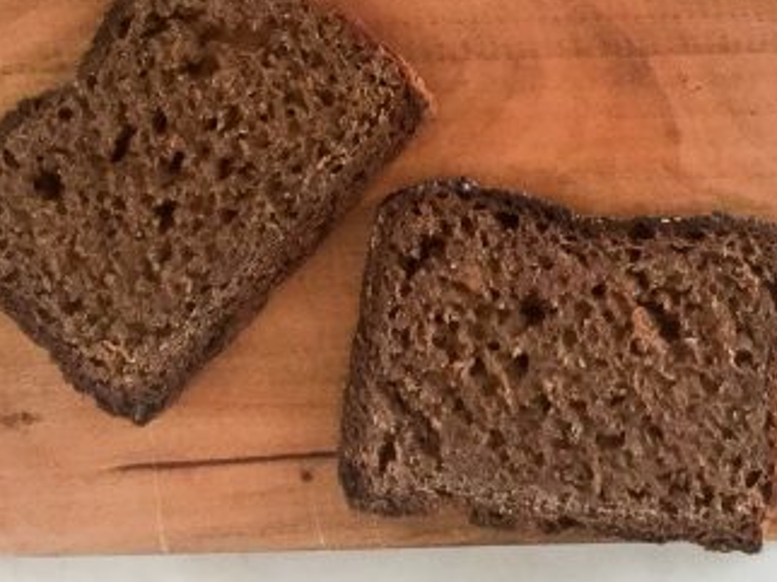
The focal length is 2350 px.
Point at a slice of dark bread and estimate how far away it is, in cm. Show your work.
Location: (174, 165)
Endpoints: (25, 329), (319, 6)
Apparent span = sqrt((319 - 25)**2 + (329 - 6)**2) = 437 px
Real span ~ 10.3 cm
Depth = focal length * real span / apparent span = 2350 * 10.3 / 437 = 55.4 cm
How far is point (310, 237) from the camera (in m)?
0.56
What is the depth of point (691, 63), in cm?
57.1
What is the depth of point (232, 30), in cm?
55.5
